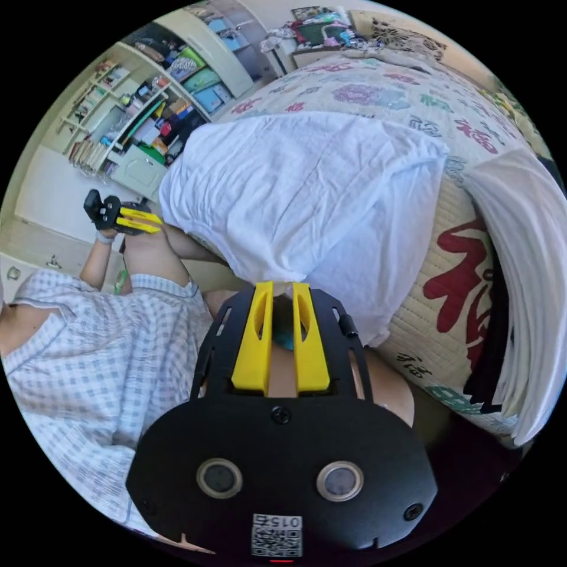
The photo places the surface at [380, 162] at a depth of 6.2 inches.
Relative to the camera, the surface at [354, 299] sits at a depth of 7.0 inches.
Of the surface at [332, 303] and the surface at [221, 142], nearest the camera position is the surface at [332, 303].
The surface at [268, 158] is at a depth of 8.6 inches.
